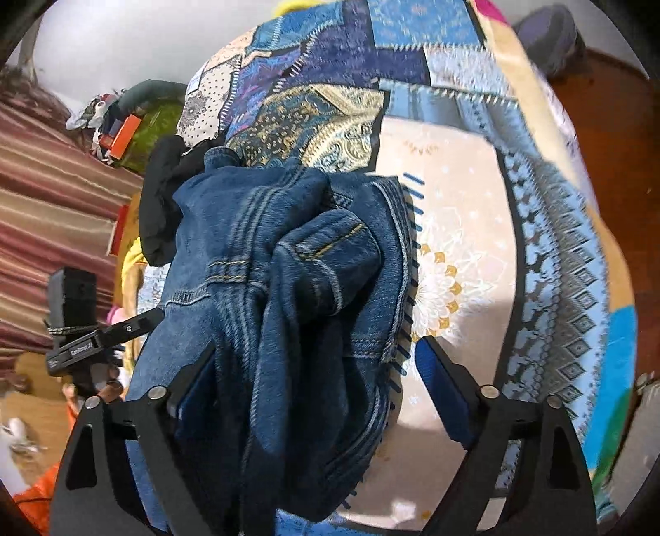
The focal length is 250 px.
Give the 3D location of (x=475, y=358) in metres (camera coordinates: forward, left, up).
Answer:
(0.110, -0.080, -0.044)

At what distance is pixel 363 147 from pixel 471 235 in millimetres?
95

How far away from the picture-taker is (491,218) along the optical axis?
120 mm

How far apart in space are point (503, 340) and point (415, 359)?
0.168ft

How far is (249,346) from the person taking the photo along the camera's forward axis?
0.308ft

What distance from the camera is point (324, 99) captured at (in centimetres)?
23.7

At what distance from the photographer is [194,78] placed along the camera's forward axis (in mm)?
451

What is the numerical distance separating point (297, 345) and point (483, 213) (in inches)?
4.83

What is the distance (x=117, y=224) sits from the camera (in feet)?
3.16

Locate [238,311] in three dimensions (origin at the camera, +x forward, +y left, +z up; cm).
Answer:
(9.8, 3.3, -1.5)

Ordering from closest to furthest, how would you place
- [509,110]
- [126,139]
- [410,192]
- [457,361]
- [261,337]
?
[261,337] → [457,361] → [410,192] → [509,110] → [126,139]

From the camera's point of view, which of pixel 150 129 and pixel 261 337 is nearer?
pixel 261 337

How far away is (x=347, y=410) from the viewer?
10.0 cm

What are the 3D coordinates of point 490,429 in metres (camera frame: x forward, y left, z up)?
(0.050, -0.048, -0.044)

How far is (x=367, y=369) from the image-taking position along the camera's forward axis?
0.362 ft

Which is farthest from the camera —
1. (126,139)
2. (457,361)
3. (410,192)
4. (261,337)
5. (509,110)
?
(126,139)

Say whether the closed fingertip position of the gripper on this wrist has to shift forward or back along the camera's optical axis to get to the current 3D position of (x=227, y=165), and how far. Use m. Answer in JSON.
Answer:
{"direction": "forward", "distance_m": 0.104}

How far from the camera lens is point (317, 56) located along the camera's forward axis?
314 mm

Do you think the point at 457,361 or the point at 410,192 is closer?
the point at 457,361

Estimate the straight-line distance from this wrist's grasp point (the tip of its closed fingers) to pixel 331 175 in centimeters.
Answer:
10.5

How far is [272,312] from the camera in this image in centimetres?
9.4

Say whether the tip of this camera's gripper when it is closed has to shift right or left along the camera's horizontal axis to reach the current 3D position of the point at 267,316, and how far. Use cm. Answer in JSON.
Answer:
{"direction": "left", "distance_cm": 2.1}

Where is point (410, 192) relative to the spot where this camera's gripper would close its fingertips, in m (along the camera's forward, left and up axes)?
(0.006, -0.050, 0.083)

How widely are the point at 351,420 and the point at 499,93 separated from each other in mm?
392

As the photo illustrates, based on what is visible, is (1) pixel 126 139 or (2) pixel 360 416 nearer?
(2) pixel 360 416

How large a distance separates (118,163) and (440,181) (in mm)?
1908

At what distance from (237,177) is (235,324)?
113 mm
